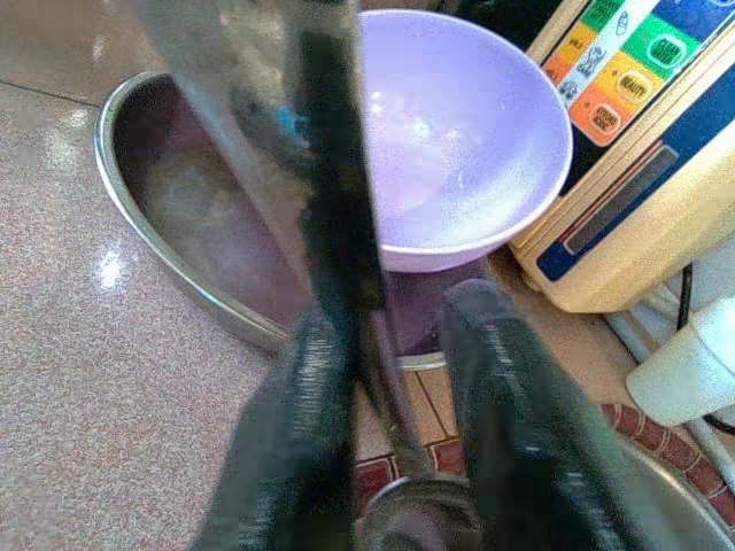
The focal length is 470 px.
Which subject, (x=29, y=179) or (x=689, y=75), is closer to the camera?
(x=29, y=179)

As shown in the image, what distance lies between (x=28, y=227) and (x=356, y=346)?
14.4 centimetres

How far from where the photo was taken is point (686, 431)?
27.8cm

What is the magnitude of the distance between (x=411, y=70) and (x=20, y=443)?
0.222 meters

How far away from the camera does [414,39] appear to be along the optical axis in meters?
0.236

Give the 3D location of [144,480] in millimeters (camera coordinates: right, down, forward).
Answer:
(-60, 56, 122)

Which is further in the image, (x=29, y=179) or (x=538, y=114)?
(x=538, y=114)

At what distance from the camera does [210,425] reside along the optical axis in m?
0.141

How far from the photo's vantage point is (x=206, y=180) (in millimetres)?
212

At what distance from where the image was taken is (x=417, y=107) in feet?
0.798

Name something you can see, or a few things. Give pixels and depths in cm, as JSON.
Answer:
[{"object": "steel dish", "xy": [195, 231], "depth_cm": 19.0}]

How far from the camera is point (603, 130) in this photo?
0.241 meters

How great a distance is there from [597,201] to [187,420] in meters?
0.220

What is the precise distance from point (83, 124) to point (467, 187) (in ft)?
0.595

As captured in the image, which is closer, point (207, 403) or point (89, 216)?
point (207, 403)

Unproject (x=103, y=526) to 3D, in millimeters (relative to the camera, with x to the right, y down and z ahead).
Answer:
(-64, 62, 111)

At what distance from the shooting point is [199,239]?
0.618 ft

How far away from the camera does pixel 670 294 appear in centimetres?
34.4
